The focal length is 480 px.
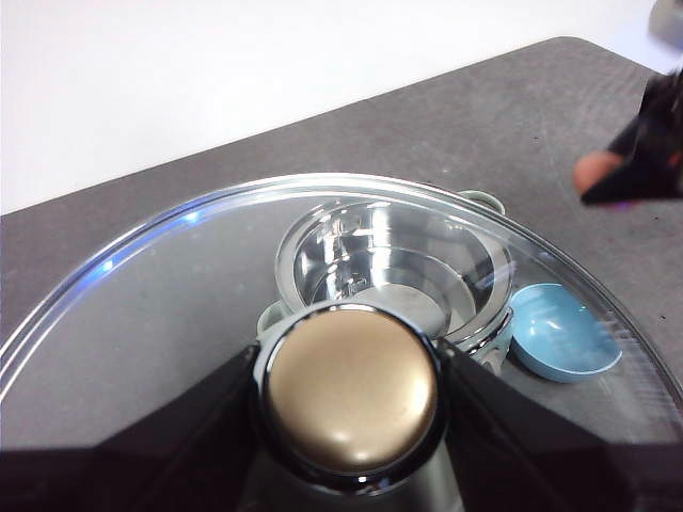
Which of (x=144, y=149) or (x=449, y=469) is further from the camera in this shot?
(x=144, y=149)

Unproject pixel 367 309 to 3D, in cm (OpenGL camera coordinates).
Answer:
(0.4, -1.2, -11.1)

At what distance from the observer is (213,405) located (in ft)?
0.30

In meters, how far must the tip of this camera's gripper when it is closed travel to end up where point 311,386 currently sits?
0.04

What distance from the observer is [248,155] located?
0.85 metres

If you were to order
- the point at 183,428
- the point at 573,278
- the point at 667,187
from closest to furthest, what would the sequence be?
1. the point at 183,428
2. the point at 573,278
3. the point at 667,187

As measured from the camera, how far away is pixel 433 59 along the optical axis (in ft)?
3.26

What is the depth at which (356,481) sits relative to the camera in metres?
0.09

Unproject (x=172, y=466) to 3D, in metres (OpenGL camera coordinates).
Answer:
(-0.027, -0.032, -0.075)

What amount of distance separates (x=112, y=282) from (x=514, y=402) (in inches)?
5.85

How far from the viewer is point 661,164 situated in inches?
11.74

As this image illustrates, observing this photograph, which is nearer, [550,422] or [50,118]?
[550,422]

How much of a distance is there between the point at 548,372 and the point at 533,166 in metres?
0.41

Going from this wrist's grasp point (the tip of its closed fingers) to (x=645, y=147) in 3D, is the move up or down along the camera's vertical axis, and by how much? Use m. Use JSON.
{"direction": "up", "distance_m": 0.095}

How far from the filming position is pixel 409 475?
94 mm

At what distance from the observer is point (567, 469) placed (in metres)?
0.07

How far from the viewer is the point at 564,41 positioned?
1.09 metres

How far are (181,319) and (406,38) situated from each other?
2.277ft

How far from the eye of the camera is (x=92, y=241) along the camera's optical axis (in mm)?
721

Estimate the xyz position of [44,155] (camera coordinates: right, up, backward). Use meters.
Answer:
(-0.467, 0.156, -0.745)

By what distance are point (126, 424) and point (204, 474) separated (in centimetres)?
45.3

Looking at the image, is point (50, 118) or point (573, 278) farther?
point (50, 118)

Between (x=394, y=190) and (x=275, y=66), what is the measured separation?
71.3 centimetres

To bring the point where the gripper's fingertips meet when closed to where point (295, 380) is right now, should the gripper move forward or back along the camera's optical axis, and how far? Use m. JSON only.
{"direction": "back", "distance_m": 0.033}

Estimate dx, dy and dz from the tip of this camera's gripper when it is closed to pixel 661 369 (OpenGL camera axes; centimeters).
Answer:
(10.5, -1.1, -3.1)

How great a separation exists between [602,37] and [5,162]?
129.5 centimetres

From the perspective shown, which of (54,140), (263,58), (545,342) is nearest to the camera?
(545,342)
